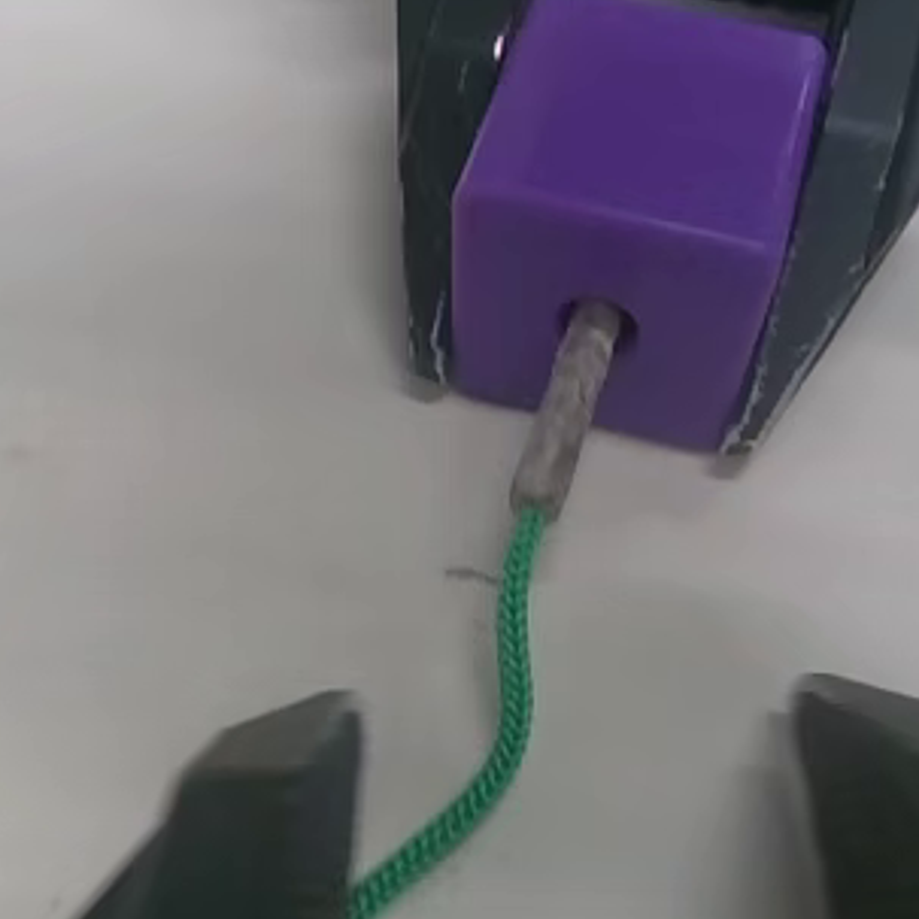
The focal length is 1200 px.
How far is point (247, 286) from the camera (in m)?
0.13
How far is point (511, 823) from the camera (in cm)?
10.0
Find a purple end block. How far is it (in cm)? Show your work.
Position in the image: (632, 177)
Opposite edges: (464, 172), (782, 250)
Apparent span = √((782 − 464)² + (250 − 172)²) = 327 px
True span ≈ 2.8 cm
Depth = focal length × true span ÷ apparent span = 1200 × 2.8 ÷ 327 = 10.3 cm
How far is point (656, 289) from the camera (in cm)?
10.6
